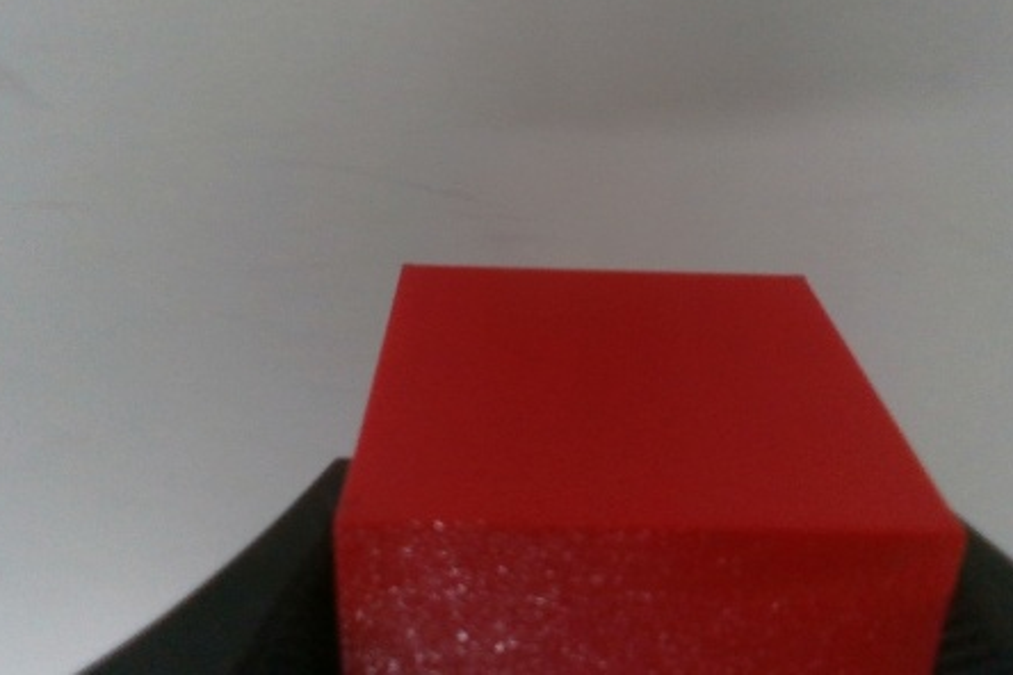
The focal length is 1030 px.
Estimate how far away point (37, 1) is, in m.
0.166
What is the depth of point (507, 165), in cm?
17.7
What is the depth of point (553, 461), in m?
0.086
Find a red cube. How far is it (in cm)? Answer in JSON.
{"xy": [639, 502], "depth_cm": 8.2}
